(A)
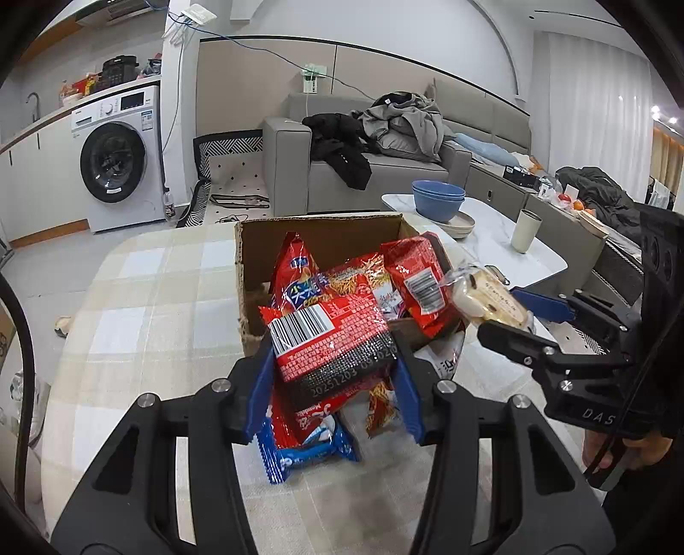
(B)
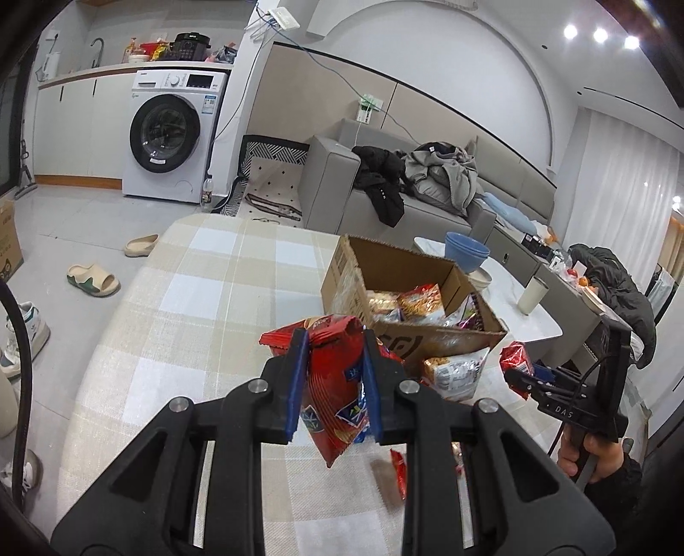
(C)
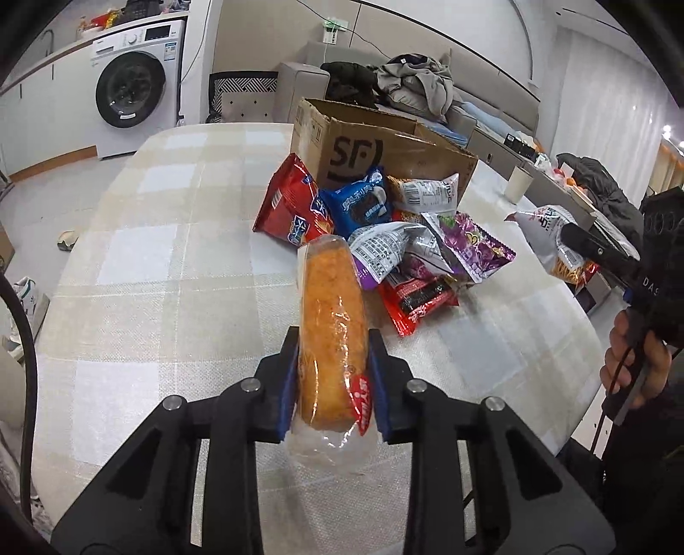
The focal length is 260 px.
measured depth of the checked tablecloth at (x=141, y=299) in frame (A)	0.36 m
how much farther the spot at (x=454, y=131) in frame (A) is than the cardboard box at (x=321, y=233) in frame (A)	2.18 m
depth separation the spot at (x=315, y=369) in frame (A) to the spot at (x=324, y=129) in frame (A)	1.32 m
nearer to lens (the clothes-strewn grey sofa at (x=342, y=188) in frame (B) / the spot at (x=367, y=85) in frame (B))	the clothes-strewn grey sofa at (x=342, y=188) in frame (B)
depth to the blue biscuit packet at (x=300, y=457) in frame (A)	0.20 m
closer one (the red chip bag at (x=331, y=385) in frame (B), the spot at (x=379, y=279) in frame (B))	the red chip bag at (x=331, y=385) in frame (B)
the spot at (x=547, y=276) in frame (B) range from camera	1.24 m
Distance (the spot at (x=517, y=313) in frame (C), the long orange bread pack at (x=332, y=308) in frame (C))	0.31 m
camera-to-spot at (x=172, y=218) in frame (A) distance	1.62 m
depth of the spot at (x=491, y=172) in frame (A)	1.48 m
